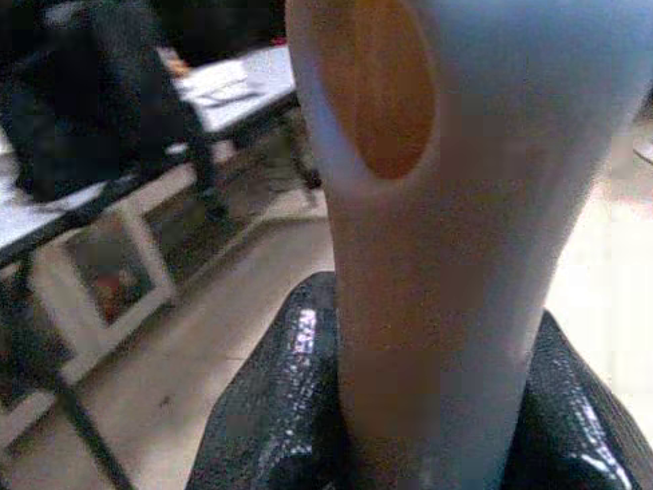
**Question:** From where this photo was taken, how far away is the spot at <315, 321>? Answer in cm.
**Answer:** 6.8 cm.

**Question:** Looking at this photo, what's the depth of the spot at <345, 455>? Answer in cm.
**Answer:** 6.1 cm.

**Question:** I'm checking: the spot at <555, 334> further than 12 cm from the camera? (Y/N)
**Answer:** N.

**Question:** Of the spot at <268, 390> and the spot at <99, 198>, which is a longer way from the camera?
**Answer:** The spot at <99, 198>.

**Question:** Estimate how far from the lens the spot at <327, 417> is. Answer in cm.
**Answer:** 5.9 cm.

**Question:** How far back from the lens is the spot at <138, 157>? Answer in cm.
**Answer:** 81.2 cm.

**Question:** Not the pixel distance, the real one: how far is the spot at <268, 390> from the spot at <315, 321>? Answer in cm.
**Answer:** 1.1 cm.

